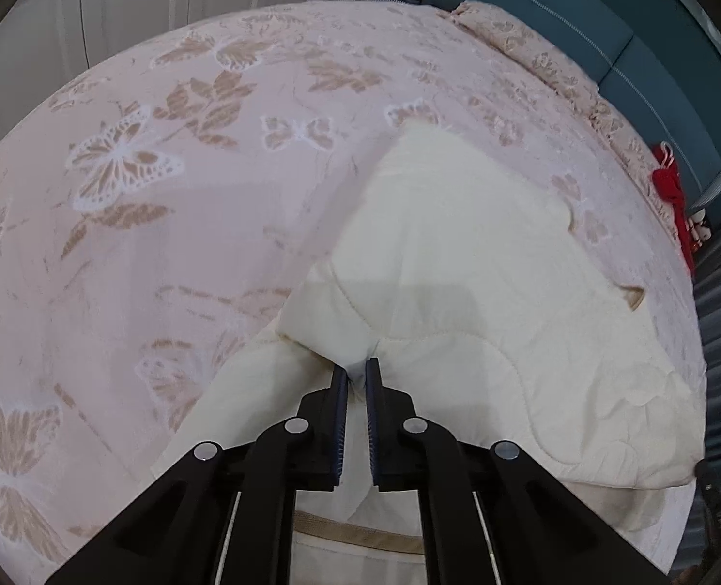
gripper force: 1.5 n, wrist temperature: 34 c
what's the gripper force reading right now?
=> the gripper force is 1.5 n.
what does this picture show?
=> a black gripper pinching or touching a folded cream quilted fabric item on a pink patterned cover.
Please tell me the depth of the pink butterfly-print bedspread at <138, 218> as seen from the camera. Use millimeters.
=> 147 millimetres
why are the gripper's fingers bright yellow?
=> they aren't yellow, they're black.
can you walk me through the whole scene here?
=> a black two-fingered gripper is reaching down onto a cream quilted cloth item with tan trim, which lies folded over itself. it's on a pale pink cover printed with butterflies and leaves. there's a dark teal padded surface at the upper right, with a small red item near the right edge.
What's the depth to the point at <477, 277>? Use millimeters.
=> 175 millimetres
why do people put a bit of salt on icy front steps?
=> salt lowers the freezing point of water, so it helps the ice melt.
